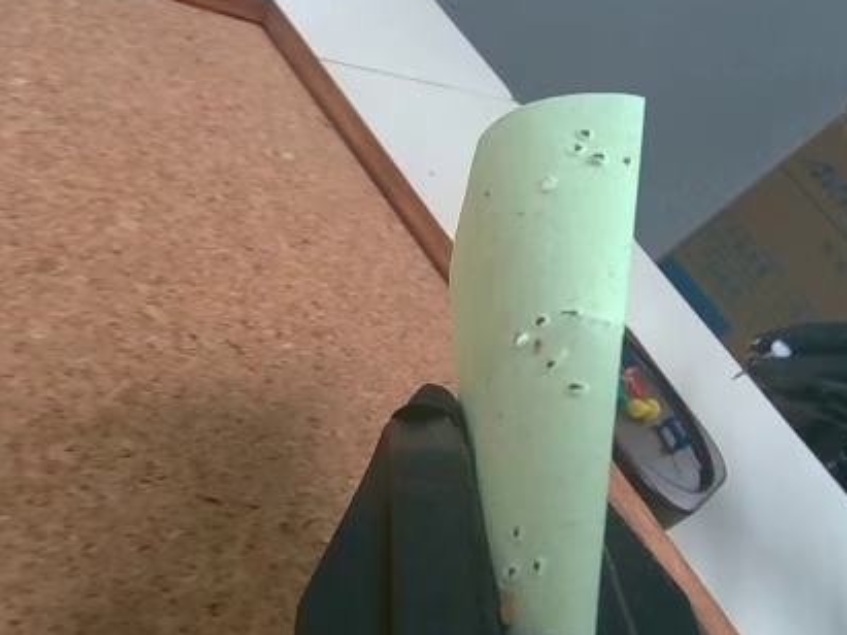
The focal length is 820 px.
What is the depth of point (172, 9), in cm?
23.8
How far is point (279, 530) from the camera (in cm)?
14.2
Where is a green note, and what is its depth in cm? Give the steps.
Location: (543, 246)
Edge pixels: (506, 621), (557, 97)
Span in pixels = √((557 − 506)² + (621 − 97)²) = 526 px
Real span ≈ 4.8 cm
Distance = focal length × real span ÷ span in pixels = 820 × 4.8 ÷ 526 = 7.5 cm
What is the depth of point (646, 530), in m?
0.237
